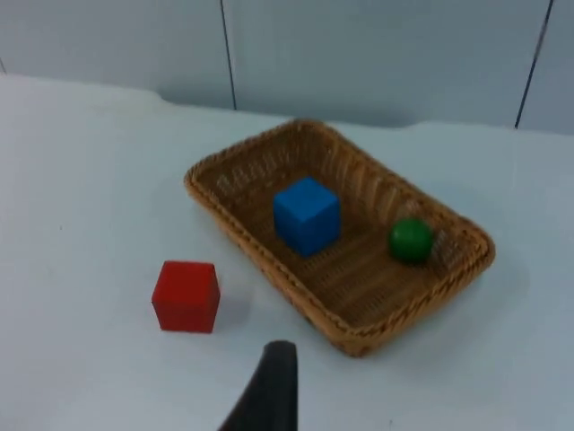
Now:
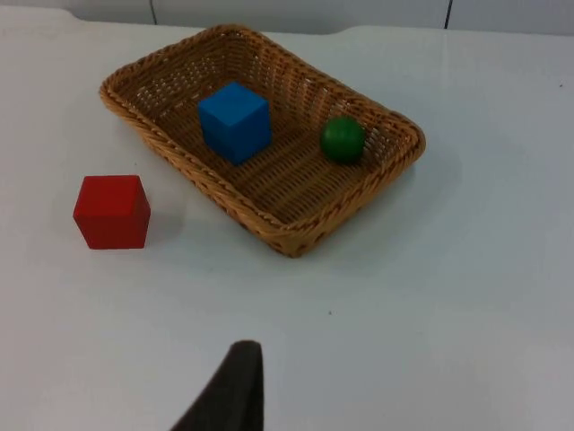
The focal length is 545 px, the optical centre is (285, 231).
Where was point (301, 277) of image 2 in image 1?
[363, 378]
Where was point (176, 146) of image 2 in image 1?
[250, 239]
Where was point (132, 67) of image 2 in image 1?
[215, 158]
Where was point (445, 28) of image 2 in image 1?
[515, 128]
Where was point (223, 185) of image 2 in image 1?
[293, 282]
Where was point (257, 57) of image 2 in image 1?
[330, 151]
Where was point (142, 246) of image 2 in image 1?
[210, 331]
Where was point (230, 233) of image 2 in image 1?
[294, 325]
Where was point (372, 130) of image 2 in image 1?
[440, 232]
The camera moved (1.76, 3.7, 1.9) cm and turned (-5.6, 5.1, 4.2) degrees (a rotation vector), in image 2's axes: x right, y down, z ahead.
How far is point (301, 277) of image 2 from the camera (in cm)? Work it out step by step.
In image 1: (363, 378)
Lens distortion: small
With the camera's turn undone = (363, 378) rotated by (5.6, -5.1, -4.2) degrees = (321, 317)
Shift in y = 317 − 277 = 40 px
Pixels from centre = 317 − 231 = 86 px
Depth = (focal length × move down − pixels from centre × move ahead) ÷ shift = (545 × 3.7 − 86 × 1.9) ÷ 40 = (2016.5 − 163.4) ÷ 40 = 1853.1 ÷ 40 = 46.3 cm
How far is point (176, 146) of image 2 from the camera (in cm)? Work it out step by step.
In image 1: (250, 239)
Lens distortion: small
With the camera's turn undone = (250, 239) rotated by (5.6, -5.1, -4.2) degrees = (199, 190)
Shift in y = 190 − 146 = 44 px
Pixels from centre = 190 − 231 = -41 px
Depth = (focal length × move down − pixels from centre × move ahead) ÷ shift = (545 × 3.7 − (-41) × 1.9) ÷ 44 = (2016.5 − (-77.9)) ÷ 44 = 2094.4 ÷ 44 = 47.6 cm
